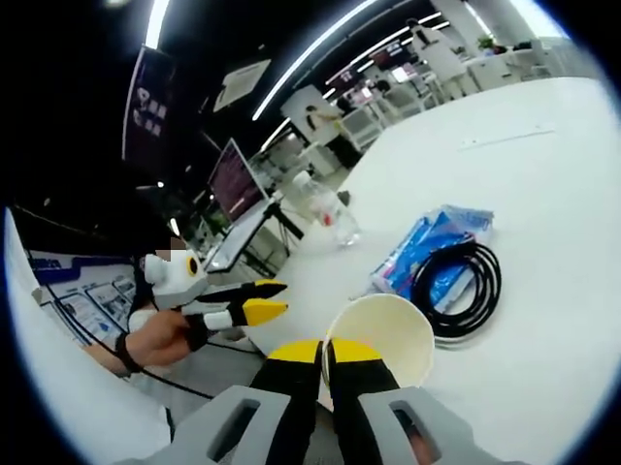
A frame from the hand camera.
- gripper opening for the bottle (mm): 57
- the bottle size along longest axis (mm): 183
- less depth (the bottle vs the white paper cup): white paper cup
